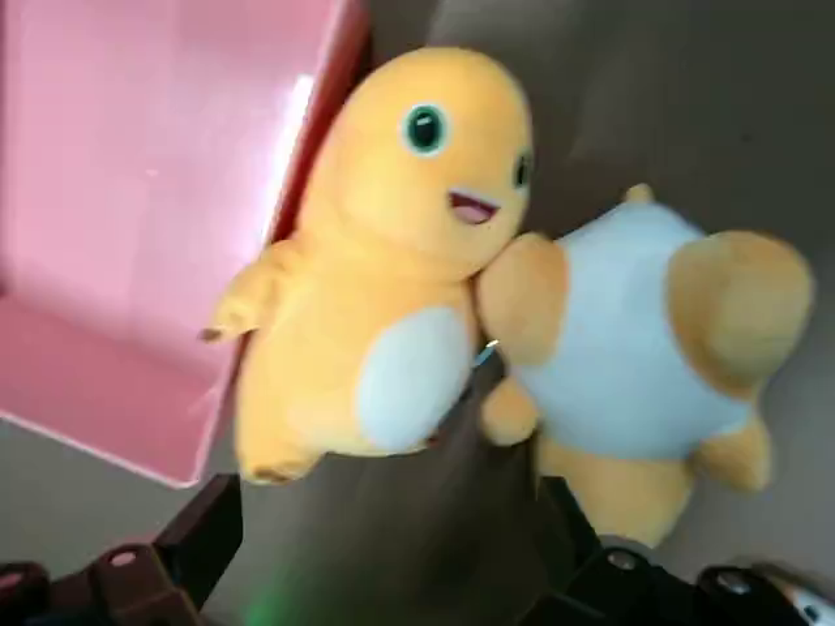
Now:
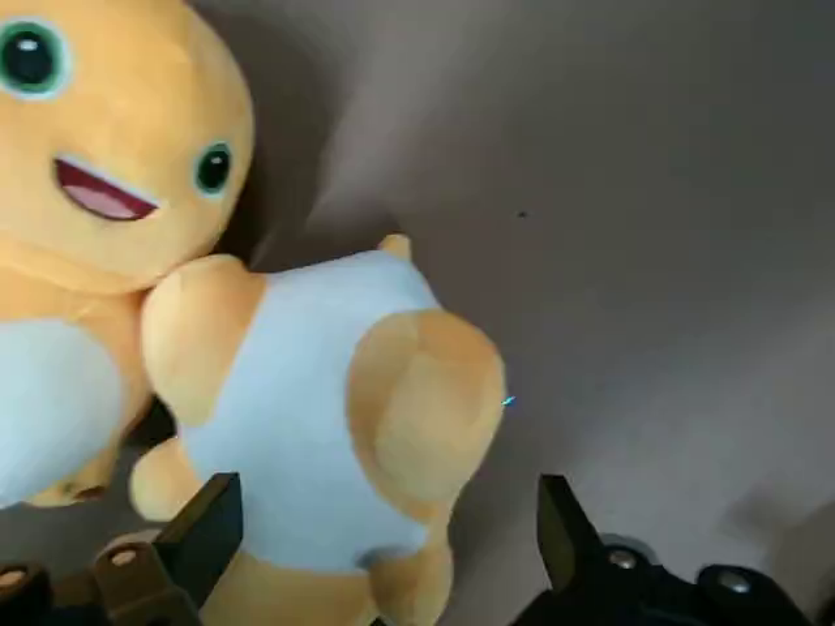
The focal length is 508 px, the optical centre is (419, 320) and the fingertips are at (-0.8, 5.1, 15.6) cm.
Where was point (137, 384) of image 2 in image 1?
[477, 343]
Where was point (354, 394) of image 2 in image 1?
[676, 310]
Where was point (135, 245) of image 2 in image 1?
[485, 240]
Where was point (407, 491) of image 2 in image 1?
[731, 381]
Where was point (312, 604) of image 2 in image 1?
[651, 486]
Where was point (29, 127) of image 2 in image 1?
[430, 174]
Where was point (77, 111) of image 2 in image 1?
[457, 155]
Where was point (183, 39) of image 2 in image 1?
[504, 84]
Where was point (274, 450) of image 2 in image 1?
[611, 367]
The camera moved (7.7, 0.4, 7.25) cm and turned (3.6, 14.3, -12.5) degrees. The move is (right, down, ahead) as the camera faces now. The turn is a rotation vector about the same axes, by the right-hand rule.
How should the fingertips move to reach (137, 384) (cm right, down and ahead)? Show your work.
Match in image 1: (477, 343)
Lens distortion: small
Without the rotation = (477, 343) rotated by (-3.6, -14.3, 12.5) degrees = (340, 373)
Parallax in x = 340 - 137 = 203 px
Pixels from centre = 340 - 419 = -79 px
Depth = (focal length · move right - pixels from centre · move ahead) / parallax = (508 · 7.7 - (-79) · 7.25) / 203 = (3911.6 - (-572.75)) / 203 = 4484.35 / 203 = 22.1 cm
Right of the camera = (x - centre x) · depth / focal length = (137 - 419) · 22.1 / 508 = -12.3 cm
Down from the camera = (y - centre y) · depth / focal length = (384 - 320) · 22.1 / 508 = 2.8 cm
Offset = (right, down, depth) - fingertips = (-12.3, 2.8, 22.1) - (-0.8, 5.1, 15.6) = (-11.5, -2.3, 6.5) cm
Between the fingers? no
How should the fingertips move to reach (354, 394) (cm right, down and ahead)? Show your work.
Match in image 1: (676, 310)
Lens distortion: small
Without the rotation = (676, 310) rotated by (-3.6, -14.3, 12.5) degrees = (527, 380)
Parallax in x = 527 - 354 = 173 px
Pixels from centre = 527 - 419 = 108 px
Depth = (focal length · move right - pixels from centre · move ahead) / parallax = (508 · 7.7 - 108 · 7.25) / 173 = (3911.6 - 783) / 173 = 3128.6 / 173 = 18.1 cm
Right of the camera = (x - centre x) · depth / focal length = (354 - 419) · 18.1 / 508 = -2.3 cm
Down from the camera = (y - centre y) · depth / focal length = (394 - 320) · 18.1 / 508 = 2.6 cm
Offset = (right, down, depth) - fingertips = (-2.3, 2.6, 18.1) - (-0.8, 5.1, 15.6) = (-1.5, -2.5, 2.5) cm
Between the fingers? no
